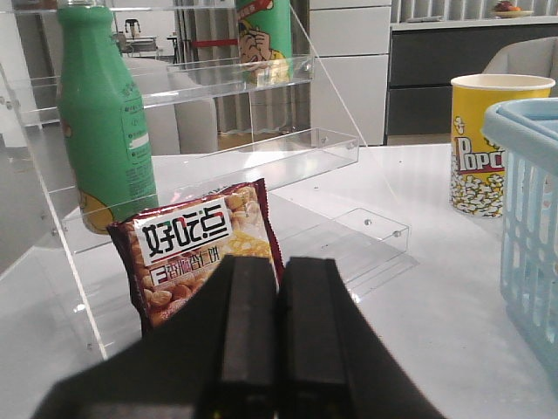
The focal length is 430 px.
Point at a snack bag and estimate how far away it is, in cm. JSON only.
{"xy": [199, 253], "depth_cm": 35.6}
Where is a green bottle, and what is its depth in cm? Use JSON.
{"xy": [105, 114], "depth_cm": 33.2}
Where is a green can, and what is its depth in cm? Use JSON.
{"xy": [263, 36], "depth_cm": 49.5}
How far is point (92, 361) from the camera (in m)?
0.368
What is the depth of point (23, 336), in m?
0.403
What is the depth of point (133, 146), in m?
0.352
